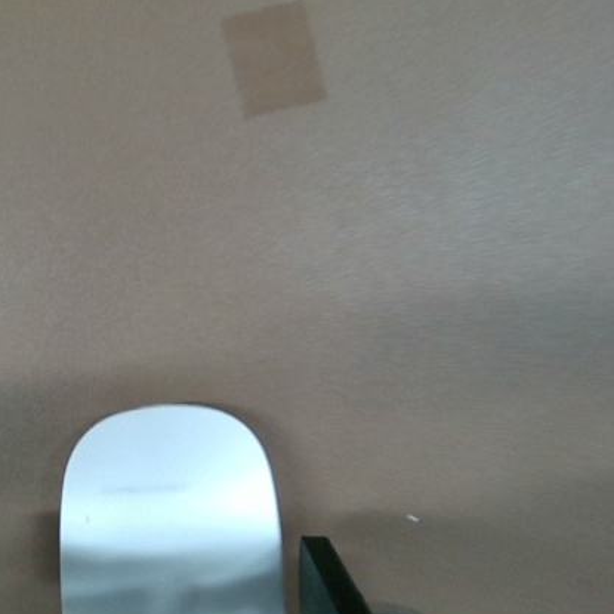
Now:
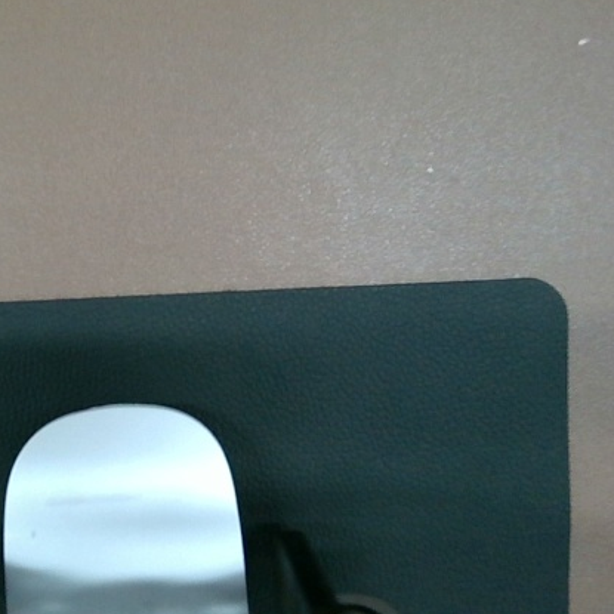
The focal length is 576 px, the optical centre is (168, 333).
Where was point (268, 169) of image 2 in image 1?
out of view
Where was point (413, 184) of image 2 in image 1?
out of view
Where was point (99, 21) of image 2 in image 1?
out of view
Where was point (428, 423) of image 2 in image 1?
out of view
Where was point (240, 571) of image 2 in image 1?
moved
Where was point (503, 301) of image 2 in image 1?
out of view
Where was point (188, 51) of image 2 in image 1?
out of view
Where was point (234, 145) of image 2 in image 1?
out of view
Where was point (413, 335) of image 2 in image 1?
out of view
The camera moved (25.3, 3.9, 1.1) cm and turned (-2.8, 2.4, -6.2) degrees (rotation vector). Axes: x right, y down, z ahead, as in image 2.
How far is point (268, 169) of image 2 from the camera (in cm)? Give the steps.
Match in image 1: out of view, so can't triangulate
Depth ≈ 14.7 cm
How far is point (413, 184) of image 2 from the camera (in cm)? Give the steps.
Match in image 1: out of view, so can't triangulate
Depth ≈ 14.6 cm
